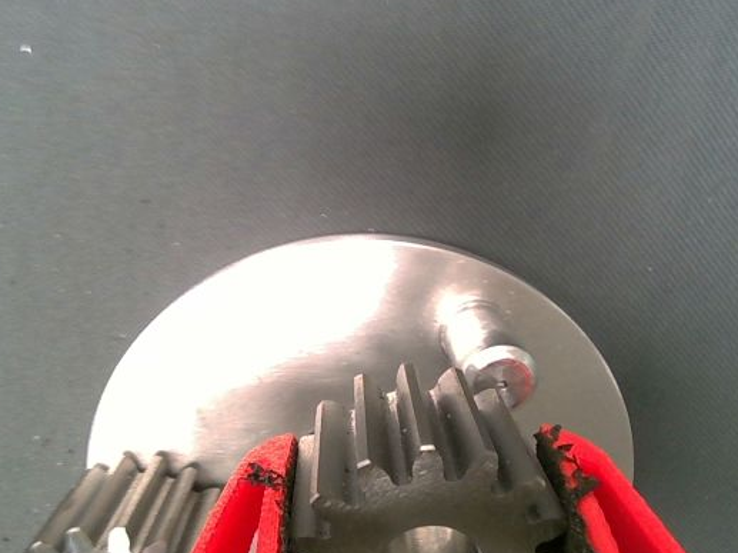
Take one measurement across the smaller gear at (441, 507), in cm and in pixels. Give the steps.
Physical size ~ 3.8 cm
Opposite edges: (294, 507), (560, 507)
Size in the image = 560 - 294 = 266 px
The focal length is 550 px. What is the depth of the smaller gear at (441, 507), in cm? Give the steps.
Distance = focal length * physical size / size in the image = 550 * 3.8 / 266 = 7.9 cm
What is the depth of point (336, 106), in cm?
11.8
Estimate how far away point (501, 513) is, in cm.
7.7
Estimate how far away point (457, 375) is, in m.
0.097
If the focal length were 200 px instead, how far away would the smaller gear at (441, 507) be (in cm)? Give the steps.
Distance = focal length * physical size / size in the image = 200 * 3.8 / 266 = 2.9 cm
